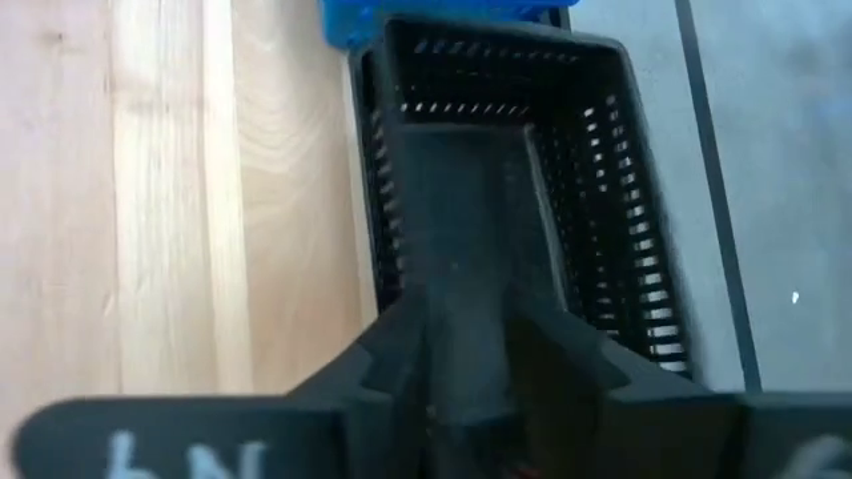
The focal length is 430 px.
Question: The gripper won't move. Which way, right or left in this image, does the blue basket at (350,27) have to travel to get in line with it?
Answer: right

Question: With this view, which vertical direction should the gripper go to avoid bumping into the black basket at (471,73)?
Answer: down

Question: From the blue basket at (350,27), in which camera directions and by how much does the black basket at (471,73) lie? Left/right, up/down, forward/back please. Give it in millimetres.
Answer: right 52mm, down 22mm, back 4mm

